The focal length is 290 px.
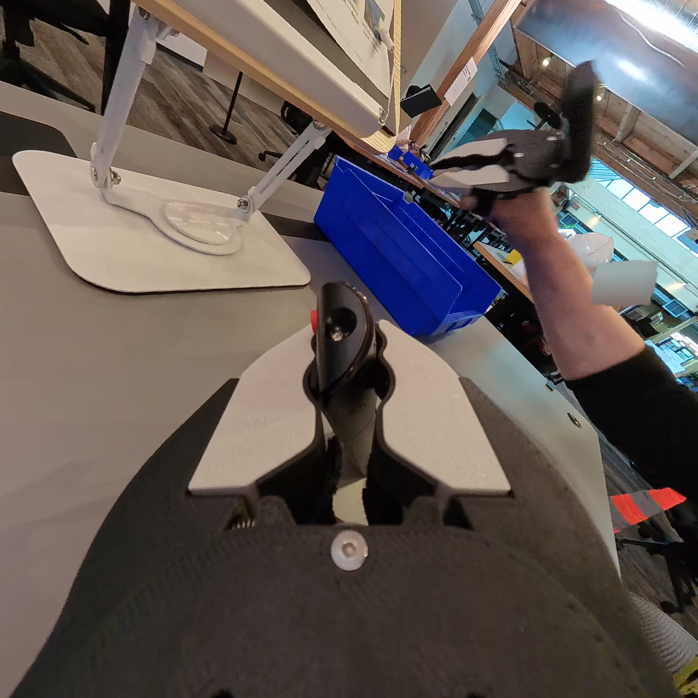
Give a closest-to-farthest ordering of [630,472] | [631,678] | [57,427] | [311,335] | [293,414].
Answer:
[631,678] < [293,414] < [311,335] < [57,427] < [630,472]

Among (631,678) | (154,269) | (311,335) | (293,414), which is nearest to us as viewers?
(631,678)

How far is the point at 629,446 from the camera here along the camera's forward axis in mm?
380

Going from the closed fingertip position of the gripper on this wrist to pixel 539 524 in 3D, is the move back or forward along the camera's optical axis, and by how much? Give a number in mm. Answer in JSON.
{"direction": "back", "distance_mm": 87}

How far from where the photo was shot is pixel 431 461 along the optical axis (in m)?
0.067

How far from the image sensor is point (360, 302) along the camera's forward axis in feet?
0.308

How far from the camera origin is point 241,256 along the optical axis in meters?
0.312

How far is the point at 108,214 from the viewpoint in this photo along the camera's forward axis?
0.243 meters

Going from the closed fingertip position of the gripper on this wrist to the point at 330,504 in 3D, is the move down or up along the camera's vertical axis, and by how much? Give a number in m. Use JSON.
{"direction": "down", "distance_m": 0.111}

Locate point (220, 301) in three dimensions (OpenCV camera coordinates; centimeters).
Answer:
(-11.3, -4.2, 25.7)

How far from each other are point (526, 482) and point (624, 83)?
4.807m

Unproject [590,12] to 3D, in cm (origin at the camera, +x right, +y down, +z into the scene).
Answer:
(247.8, -345.5, 300.4)

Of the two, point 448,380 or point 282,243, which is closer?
point 448,380

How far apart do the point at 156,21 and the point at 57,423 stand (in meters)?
0.215

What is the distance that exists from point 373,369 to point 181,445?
0.196ft

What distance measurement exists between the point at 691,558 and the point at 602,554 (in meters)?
2.943

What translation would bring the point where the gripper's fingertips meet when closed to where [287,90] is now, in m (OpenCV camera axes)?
(-0.043, -0.170, 0.062)

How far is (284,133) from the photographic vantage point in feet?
13.283

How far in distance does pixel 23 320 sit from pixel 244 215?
9.50 inches

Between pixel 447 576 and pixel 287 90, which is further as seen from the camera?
pixel 287 90

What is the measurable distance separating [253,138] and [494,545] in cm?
402.7

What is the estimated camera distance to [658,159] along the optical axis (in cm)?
487.0

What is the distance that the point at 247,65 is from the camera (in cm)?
18.1

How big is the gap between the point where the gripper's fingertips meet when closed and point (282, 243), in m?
0.282

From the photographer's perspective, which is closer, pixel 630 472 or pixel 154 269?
pixel 154 269

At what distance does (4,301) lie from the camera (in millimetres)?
164

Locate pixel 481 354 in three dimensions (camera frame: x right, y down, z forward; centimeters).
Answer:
(24.7, 1.0, 54.5)
